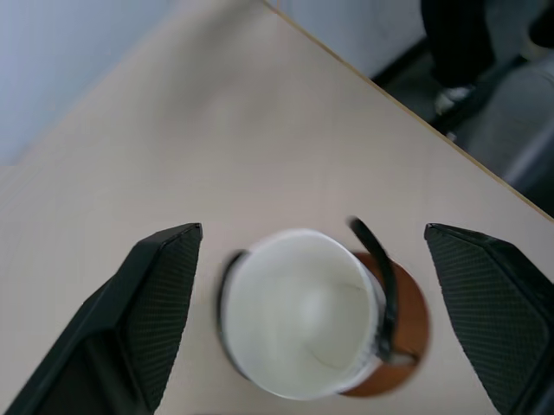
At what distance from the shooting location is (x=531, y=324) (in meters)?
0.062

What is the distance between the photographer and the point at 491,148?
15.06 inches

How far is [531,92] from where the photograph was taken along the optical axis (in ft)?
1.074

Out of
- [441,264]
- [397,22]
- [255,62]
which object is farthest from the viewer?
[397,22]

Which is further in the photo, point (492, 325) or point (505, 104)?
point (505, 104)

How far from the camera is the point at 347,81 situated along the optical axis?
1.081 ft

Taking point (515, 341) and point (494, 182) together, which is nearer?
point (515, 341)

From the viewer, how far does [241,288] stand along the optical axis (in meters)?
0.186

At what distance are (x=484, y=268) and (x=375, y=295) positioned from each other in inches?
3.56

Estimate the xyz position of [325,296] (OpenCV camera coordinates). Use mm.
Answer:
(29, 51, 201)

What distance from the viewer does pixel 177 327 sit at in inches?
3.27

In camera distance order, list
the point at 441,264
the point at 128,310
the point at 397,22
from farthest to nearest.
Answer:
the point at 397,22 > the point at 441,264 > the point at 128,310

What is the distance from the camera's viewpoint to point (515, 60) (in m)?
0.936

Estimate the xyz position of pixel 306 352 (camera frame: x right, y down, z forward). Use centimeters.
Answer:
(1.7, 8.0, 19.0)

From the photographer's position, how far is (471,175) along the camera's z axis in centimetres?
25.4

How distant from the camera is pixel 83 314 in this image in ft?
0.200

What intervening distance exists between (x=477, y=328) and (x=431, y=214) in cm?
19.2

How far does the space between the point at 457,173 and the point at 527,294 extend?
0.220m

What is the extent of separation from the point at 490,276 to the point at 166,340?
7.2 cm

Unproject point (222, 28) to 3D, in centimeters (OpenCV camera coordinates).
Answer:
(-7.0, -23.4, 43.6)

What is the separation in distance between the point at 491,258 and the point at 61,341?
0.279 ft

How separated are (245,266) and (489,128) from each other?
1.118ft

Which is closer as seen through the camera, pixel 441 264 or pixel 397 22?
pixel 441 264
